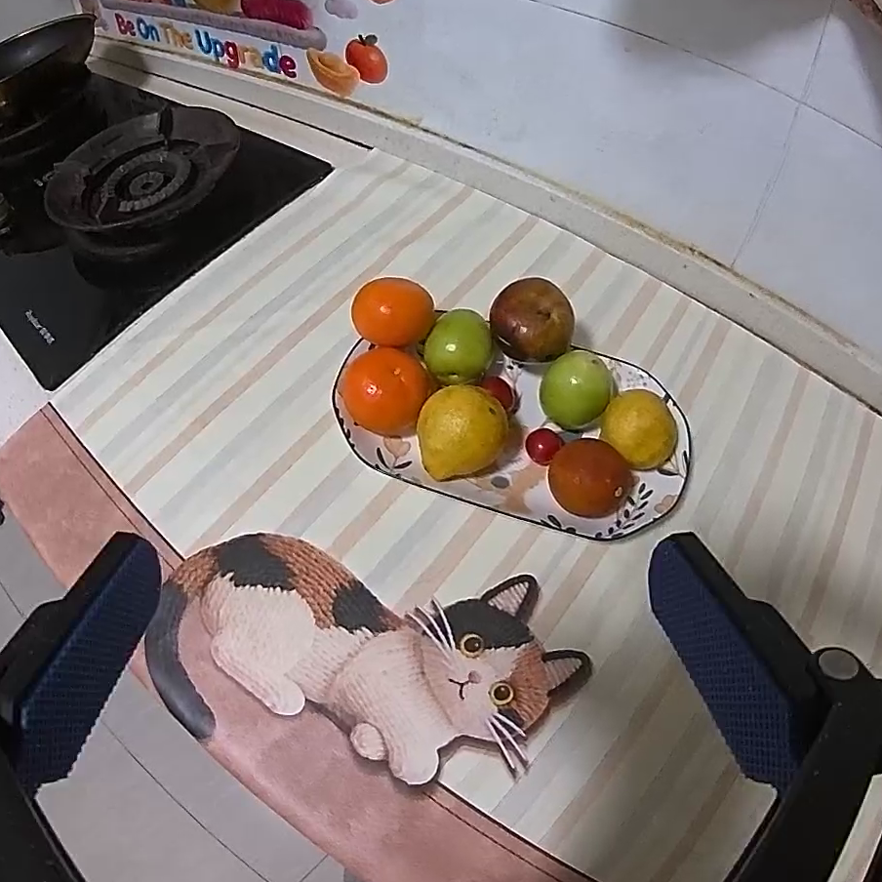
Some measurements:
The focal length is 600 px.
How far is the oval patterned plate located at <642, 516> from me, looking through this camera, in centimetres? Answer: 38 centimetres.
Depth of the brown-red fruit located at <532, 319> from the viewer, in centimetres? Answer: 42 centimetres.
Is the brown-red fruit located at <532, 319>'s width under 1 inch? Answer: No.
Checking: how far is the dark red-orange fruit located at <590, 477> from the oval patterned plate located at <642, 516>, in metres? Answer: 0.06 metres.
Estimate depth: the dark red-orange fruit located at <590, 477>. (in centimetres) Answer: 37 centimetres.
